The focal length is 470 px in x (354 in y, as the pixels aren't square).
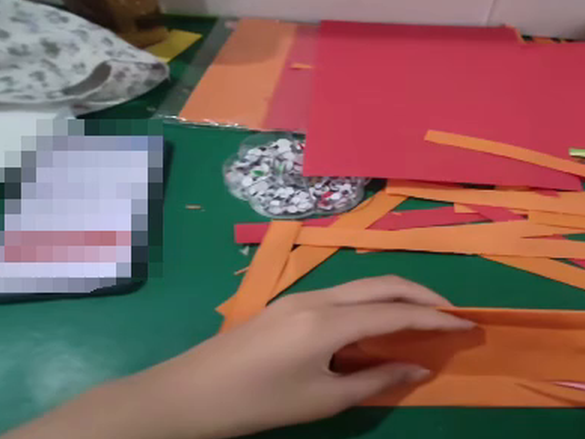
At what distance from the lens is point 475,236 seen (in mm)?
294

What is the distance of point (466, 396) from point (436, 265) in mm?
99

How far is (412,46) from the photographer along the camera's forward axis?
0.46 m

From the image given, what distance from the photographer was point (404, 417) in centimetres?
22.5

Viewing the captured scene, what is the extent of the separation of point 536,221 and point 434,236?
3.06 inches

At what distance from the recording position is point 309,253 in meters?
0.30

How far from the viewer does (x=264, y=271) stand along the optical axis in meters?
0.29

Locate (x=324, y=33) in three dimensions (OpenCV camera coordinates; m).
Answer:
(0.035, -0.251, 0.486)

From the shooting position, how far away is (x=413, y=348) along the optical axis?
0.768ft

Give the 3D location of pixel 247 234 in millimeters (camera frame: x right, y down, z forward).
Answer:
(-24, 13, 313)

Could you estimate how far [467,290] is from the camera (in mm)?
268

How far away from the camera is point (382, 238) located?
0.30 meters

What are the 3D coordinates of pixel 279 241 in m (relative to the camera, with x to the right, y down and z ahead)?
(-0.005, 0.018, 0.306)

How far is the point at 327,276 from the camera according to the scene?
287 mm
